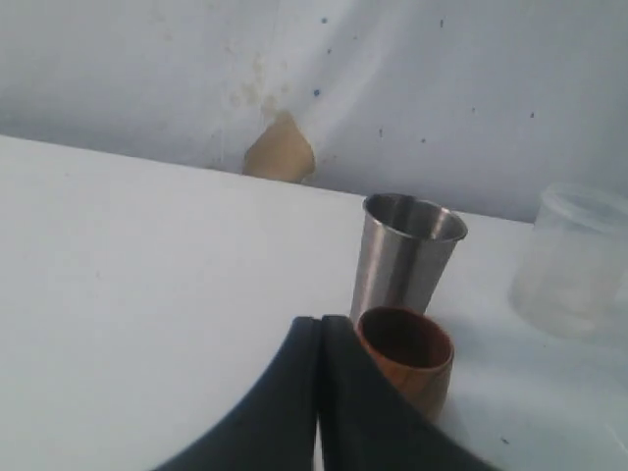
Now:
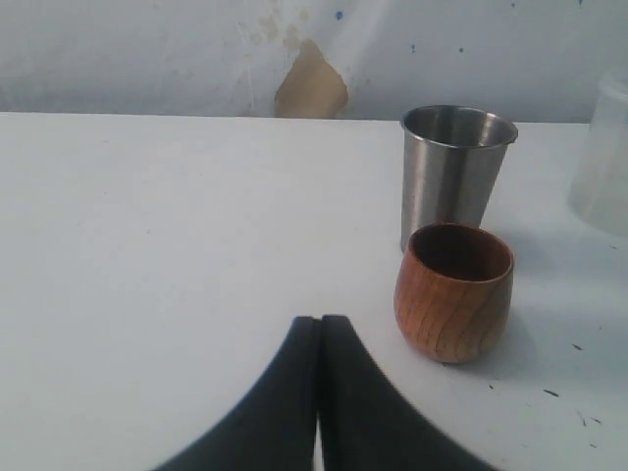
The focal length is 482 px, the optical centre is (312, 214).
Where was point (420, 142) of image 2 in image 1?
[378, 227]
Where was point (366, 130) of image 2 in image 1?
[328, 201]
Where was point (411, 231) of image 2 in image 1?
[362, 308]
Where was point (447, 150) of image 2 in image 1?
[402, 238]
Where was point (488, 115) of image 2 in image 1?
[442, 210]
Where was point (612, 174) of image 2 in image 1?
[548, 277]
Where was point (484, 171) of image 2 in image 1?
[434, 261]
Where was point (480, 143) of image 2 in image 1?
[432, 235]
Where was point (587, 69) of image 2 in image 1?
[533, 175]
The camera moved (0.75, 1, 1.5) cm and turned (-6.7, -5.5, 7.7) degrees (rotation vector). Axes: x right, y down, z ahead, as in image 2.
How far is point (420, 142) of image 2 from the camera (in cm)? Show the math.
Match in image 1: (378, 227)
Lens distortion: small
With the camera's turn undone = (378, 227) rotated by (6.7, 5.5, -7.7) degrees = (424, 158)
Parallax in y = 158 - 142 = 16 px
Pixels from centre = 158 - 214 = -56 px
Depth = (focal length * move down - pixels from centre * move ahead) / parallax = (482 * 1 - (-56) * 1.5) / 16 = (482 - (-84)) / 16 = 566 / 16 = 35.4 cm
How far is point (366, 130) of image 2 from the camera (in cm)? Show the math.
Match in image 1: (328, 201)
Lens distortion: small
With the camera's turn undone = (328, 201) rotated by (6.7, 5.5, -7.7) degrees = (369, 139)
Parallax in y = 139 - 130 = 9 px, too small to triangulate
Depth: about 69.3 cm
